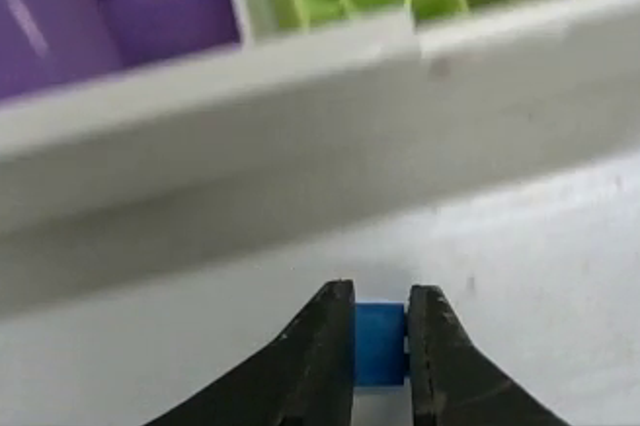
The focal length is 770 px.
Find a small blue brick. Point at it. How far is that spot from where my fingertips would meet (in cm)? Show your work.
Where the fingertips would meet: at (393, 301), depth ~ 14.9 cm
Small blue brick: at (377, 319), depth ~ 14.7 cm
Forward = object depth - fingertip depth = 14.7 - 14.9 = -0.2 cm
Right of the fingertips ~ -0.3 cm
Down from the fingertips ~ 0.3 cm
Total distance = sqrt(forward**2 + right**2 + down**2) = sqrt((-0.2)**2 + (-0.3)**2 + 0.3**2) = 0.5 cm
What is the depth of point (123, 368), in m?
0.153
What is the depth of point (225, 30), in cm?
14.1
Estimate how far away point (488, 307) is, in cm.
15.9
